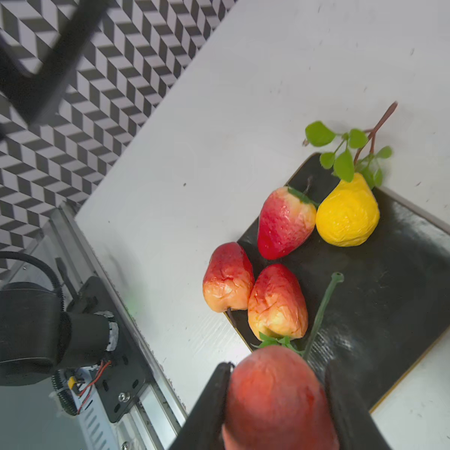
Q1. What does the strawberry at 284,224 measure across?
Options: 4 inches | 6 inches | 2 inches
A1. 2 inches

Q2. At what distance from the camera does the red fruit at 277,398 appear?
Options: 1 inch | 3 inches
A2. 3 inches

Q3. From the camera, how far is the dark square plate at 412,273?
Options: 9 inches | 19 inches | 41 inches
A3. 9 inches

